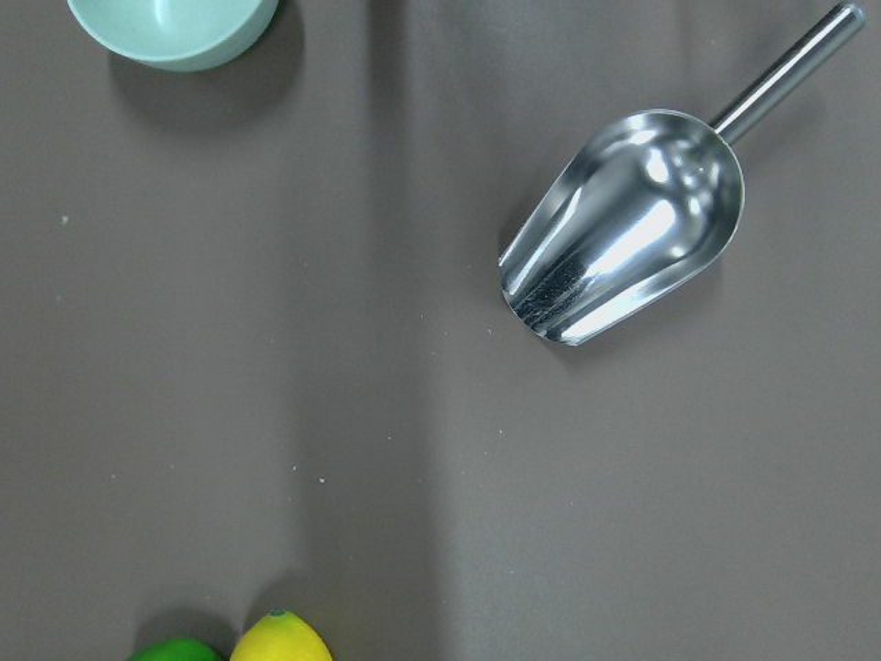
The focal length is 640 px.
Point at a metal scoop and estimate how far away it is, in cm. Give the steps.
Location: (640, 212)
Opposite edges: (640, 113), (740, 212)
Apparent span = sqrt((740 - 640)^2 + (212 - 113)^2) = 141 px
True span ≈ 7.8 cm
Distance from the camera = focal length * true span / apparent span = 640 * 7.8 / 141 = 35.4 cm
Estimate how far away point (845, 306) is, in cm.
38.2
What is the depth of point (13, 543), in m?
0.426
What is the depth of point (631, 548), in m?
0.390
